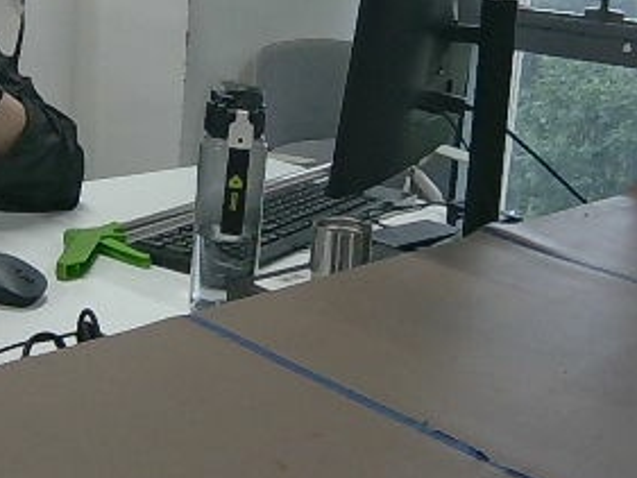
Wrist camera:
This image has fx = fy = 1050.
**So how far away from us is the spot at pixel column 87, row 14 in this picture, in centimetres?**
about 260.4 centimetres

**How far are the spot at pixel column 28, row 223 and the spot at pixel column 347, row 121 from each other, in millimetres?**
about 512 millimetres

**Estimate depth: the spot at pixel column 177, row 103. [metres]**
about 2.473 metres

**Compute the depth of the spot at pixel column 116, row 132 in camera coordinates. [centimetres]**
about 261.2 centimetres

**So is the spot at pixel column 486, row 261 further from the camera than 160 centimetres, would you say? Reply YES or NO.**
NO

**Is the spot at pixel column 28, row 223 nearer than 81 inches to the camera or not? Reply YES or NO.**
YES

